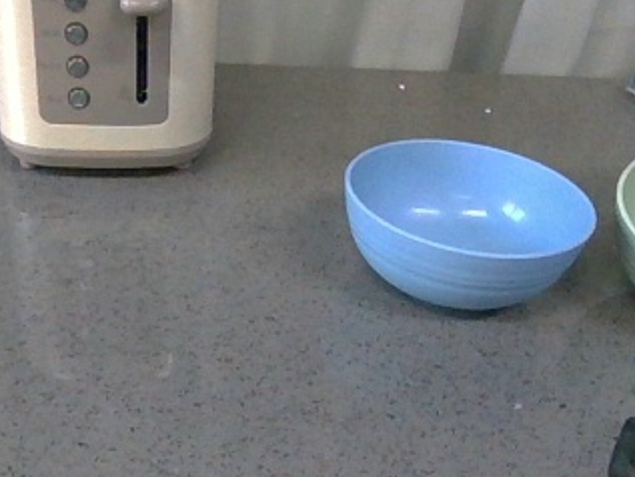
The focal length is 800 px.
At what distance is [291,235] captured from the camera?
504 mm

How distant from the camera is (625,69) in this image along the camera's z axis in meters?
0.862

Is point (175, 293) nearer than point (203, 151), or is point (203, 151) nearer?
point (175, 293)

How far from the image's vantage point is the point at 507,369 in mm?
415

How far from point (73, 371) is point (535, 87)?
58.2cm

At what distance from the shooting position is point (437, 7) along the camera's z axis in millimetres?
785

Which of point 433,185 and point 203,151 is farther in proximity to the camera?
point 203,151

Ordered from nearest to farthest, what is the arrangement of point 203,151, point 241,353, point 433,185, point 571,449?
point 571,449 → point 241,353 → point 433,185 → point 203,151

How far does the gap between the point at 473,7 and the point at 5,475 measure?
660 mm

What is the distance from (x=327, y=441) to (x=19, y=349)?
157 mm

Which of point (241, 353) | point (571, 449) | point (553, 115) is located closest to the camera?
point (571, 449)

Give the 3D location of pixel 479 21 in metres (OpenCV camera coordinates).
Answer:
(0.156, -0.213, 0.829)

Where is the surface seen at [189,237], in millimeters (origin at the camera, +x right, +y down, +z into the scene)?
(-79, -1, 489)

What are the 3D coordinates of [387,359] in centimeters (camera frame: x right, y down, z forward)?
(3.4, 6.1, 40.8)

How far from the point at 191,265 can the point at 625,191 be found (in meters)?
0.262

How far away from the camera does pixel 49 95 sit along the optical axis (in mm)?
495

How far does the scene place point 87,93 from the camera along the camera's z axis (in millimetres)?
499

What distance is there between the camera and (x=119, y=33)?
484 mm

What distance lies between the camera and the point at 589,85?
32.57 inches

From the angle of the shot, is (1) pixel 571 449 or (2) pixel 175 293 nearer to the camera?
(1) pixel 571 449

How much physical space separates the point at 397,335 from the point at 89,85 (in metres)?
0.248

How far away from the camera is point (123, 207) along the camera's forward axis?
1.685 feet

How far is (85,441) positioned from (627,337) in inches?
11.56
